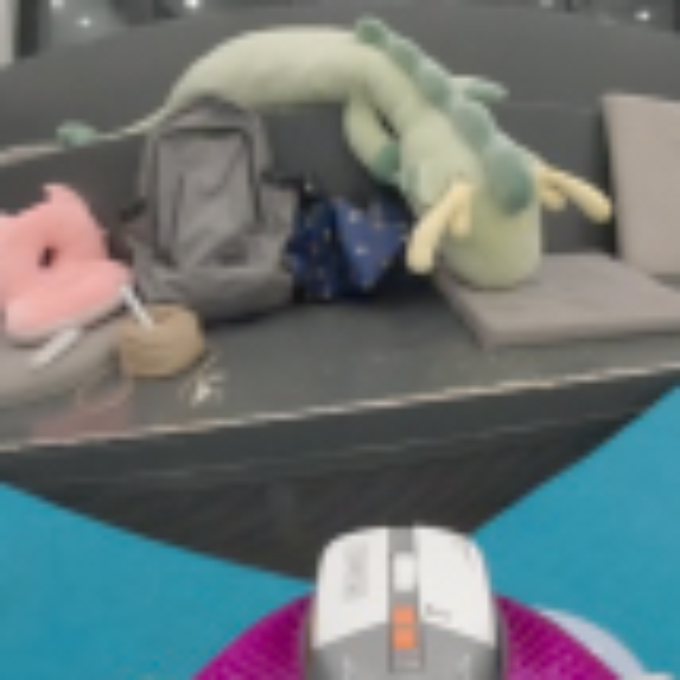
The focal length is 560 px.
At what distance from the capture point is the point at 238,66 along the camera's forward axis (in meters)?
1.160

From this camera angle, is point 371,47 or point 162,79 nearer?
point 371,47

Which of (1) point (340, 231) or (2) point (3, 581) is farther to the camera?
(1) point (340, 231)

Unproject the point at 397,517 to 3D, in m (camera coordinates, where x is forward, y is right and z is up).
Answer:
(0.756, 0.078, -0.250)

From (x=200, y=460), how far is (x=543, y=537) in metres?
0.449

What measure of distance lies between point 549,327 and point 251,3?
2.295 meters

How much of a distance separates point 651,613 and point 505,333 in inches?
21.54

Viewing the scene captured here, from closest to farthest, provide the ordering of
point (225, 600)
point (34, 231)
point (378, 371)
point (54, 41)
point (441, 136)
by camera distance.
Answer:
point (225, 600), point (378, 371), point (441, 136), point (34, 231), point (54, 41)

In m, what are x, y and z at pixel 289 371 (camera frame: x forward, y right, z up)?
(0.831, -0.077, -0.046)

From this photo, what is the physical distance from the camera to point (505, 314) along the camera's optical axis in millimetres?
891

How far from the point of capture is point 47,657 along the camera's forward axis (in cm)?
34.2

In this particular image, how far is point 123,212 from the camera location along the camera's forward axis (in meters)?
1.006

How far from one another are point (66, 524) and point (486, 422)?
0.542 metres

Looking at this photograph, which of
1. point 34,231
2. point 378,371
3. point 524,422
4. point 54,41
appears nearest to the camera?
point 524,422

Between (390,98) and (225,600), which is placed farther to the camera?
(390,98)

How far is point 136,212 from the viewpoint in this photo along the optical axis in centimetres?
100.4

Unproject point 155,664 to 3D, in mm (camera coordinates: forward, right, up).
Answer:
(344, -144, -233)

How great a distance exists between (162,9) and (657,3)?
262.5 centimetres

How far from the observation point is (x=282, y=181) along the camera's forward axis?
105.8 cm

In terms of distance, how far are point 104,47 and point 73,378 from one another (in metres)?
1.201

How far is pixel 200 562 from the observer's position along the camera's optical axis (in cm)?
45.5

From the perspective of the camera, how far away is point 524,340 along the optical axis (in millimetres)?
841

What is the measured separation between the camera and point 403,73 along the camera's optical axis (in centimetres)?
101.5
